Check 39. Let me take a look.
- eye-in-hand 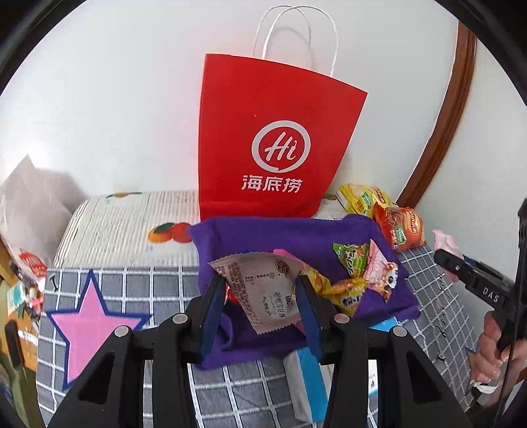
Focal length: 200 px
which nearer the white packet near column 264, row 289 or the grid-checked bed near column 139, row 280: the white packet
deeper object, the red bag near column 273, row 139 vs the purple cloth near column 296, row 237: the purple cloth
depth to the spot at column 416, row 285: 32.8 centimeters
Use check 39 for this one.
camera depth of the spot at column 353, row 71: 28.2 centimeters
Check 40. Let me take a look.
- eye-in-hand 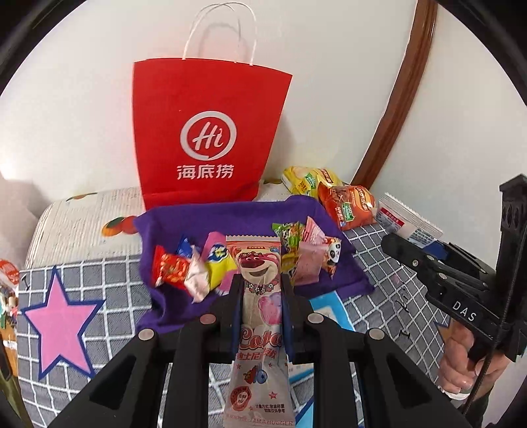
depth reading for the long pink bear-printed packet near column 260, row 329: 8.6 centimeters
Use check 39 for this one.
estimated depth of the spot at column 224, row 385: 17.8 centimeters
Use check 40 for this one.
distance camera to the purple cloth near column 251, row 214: 37.1 centimeters
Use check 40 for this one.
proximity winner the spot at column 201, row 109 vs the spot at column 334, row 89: the spot at column 201, row 109
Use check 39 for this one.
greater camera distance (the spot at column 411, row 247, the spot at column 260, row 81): the spot at column 411, row 247
